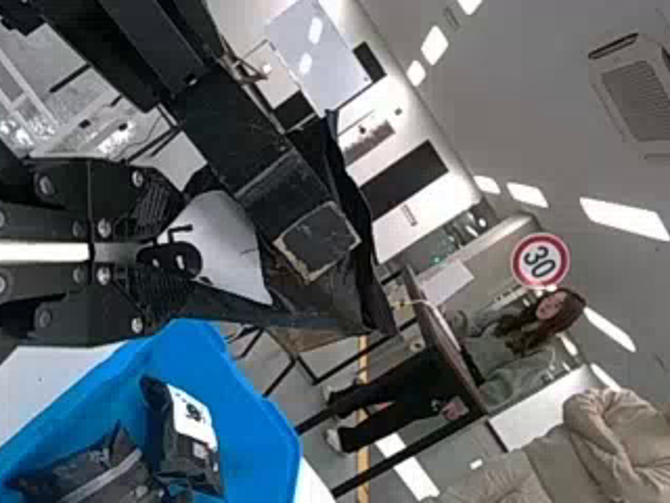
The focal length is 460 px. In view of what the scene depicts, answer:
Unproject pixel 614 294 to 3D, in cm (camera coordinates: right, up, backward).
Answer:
(296.2, -45.6, -479.3)

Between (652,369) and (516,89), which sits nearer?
(516,89)

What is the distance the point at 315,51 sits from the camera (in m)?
5.53

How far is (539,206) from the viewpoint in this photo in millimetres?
5299

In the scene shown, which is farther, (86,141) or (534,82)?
(534,82)

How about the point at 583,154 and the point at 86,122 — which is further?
the point at 583,154

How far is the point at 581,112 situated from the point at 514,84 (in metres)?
0.81

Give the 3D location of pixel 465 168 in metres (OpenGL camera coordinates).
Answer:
(1.913, 1.214, -6.653)

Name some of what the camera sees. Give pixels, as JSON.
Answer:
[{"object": "packet", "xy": [229, 248]}]

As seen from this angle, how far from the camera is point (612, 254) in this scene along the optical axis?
4328 mm

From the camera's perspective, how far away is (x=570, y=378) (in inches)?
256.91

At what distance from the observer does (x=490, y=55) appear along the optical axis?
4053 millimetres

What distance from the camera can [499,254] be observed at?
5342 millimetres

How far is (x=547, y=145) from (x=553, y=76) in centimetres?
88.1

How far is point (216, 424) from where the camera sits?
1.797 feet

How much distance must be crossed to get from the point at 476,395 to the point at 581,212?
135.12 inches

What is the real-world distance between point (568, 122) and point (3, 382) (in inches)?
160.58

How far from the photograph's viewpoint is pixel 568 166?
4.07 m
